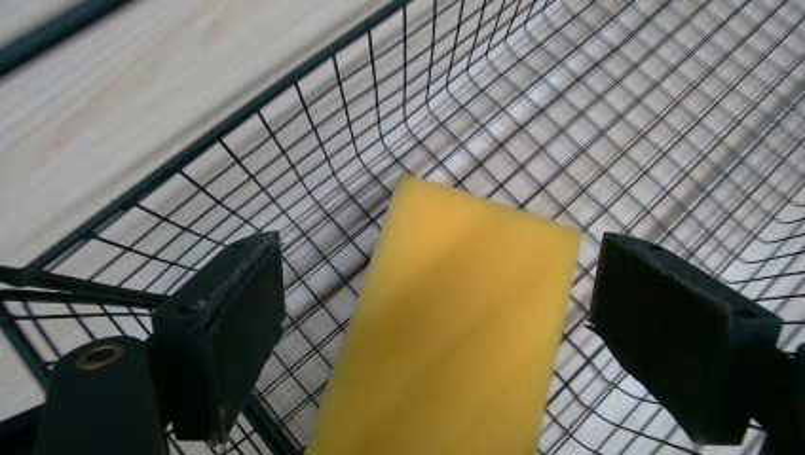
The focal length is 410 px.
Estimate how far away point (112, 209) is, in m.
0.10
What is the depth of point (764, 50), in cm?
20.3
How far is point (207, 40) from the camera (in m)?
0.20
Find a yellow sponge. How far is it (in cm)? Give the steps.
Position in the image: (437, 389)
Opposite edges: (356, 313), (550, 374)
Apparent size = √((550 - 356)² + (374 - 313)²) = 203 px
Physical size ≈ 6.5 cm
Depth = focal length · physical size / apparent size = 410 · 6.5 / 203 = 13.1 cm
